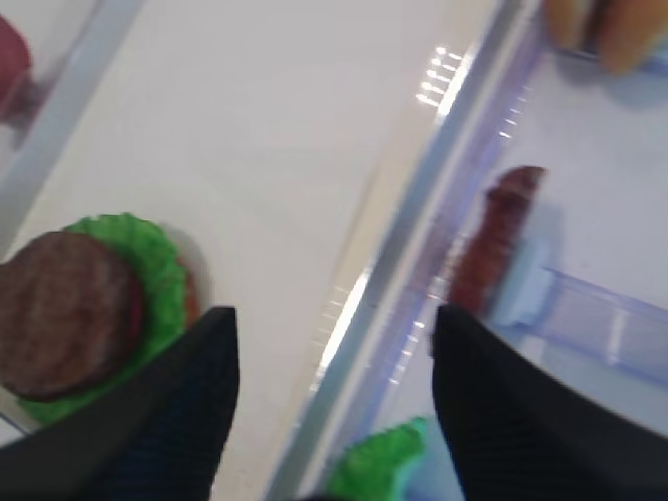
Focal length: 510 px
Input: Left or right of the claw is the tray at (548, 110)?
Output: right
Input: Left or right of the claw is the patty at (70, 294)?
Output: left
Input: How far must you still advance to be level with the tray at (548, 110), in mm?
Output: 169 mm
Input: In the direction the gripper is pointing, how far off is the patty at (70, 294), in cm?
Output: 13.0 cm
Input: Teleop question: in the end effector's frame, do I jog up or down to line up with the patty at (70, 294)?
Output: down
